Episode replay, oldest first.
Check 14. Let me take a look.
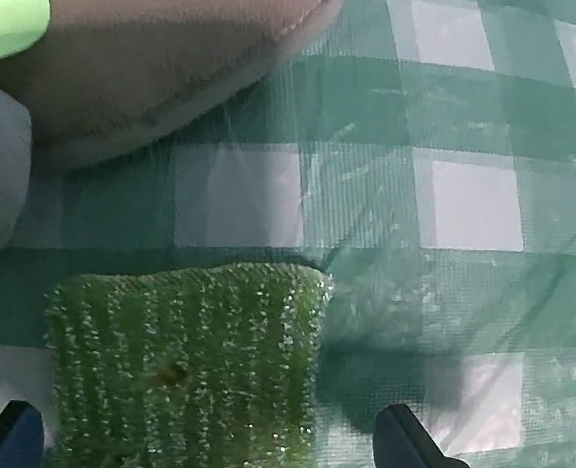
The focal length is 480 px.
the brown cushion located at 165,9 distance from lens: 12 cm.
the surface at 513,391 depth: 13 cm.
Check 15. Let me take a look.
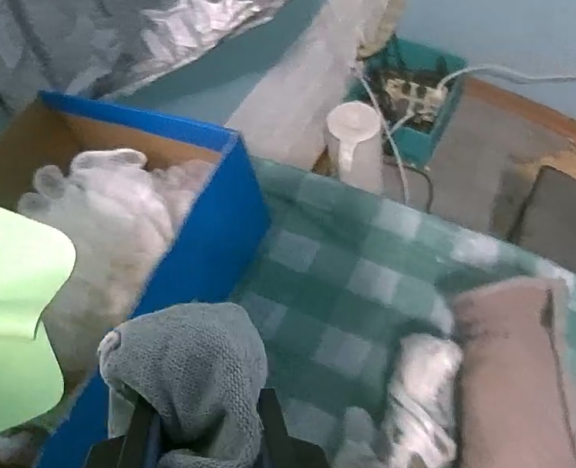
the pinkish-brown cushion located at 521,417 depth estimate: 25 cm.
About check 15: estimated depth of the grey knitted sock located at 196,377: 10 cm.
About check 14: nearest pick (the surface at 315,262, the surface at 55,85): The surface at 55,85.
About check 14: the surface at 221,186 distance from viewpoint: 13 cm.
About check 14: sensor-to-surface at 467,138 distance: 14 cm.
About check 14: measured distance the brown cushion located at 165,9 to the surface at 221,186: 5 cm.
